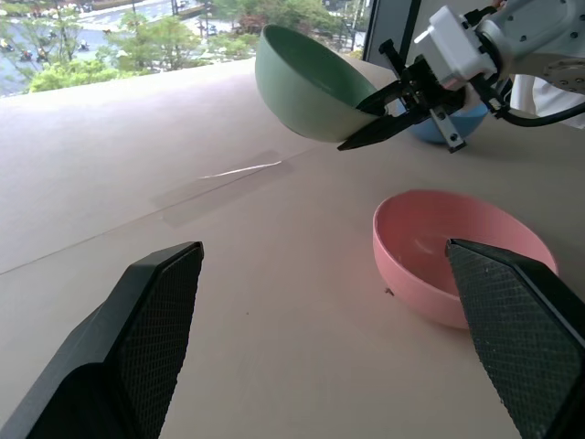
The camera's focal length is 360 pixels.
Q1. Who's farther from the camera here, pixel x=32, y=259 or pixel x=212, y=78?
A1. pixel x=212, y=78

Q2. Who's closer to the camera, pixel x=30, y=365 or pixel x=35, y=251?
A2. pixel x=30, y=365

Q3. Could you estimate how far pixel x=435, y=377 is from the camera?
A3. 23.2 centimeters

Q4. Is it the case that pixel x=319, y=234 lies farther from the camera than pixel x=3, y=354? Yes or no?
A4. yes

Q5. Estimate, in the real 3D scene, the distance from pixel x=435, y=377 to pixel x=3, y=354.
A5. 27.8 centimeters

